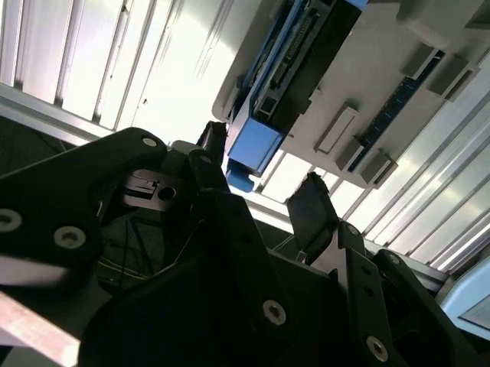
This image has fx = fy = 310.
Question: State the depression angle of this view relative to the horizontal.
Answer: Roughly 60 deg

